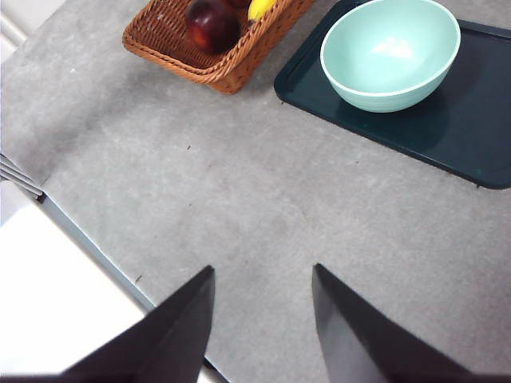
| tool tip to the bowl @ x=387, y=53 | 33.7 centimetres. |
| the dark tray @ x=457, y=131 side relative to gripper (left/right) | Right. |
| gripper advance to level with the dark tray @ x=457, y=131 | 22.1 centimetres. |
